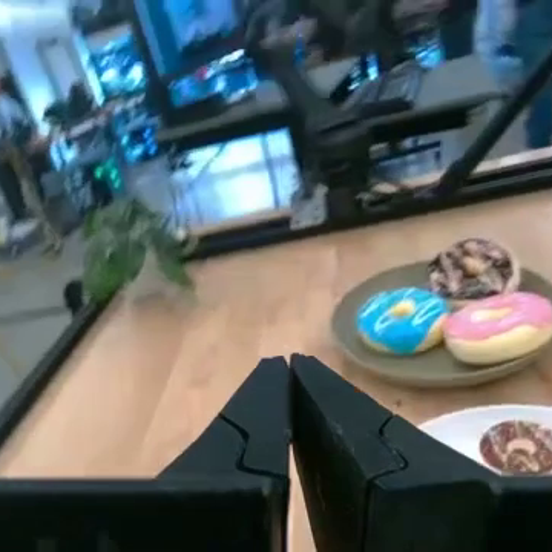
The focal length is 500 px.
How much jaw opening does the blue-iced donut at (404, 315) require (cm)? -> 7.4 centimeters.
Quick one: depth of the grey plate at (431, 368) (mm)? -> 413 millimeters.
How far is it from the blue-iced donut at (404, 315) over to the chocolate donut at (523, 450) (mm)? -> 154 millimeters.
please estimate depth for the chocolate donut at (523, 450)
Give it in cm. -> 30.9 centimeters.
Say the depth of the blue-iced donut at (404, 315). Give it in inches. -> 17.3 inches.
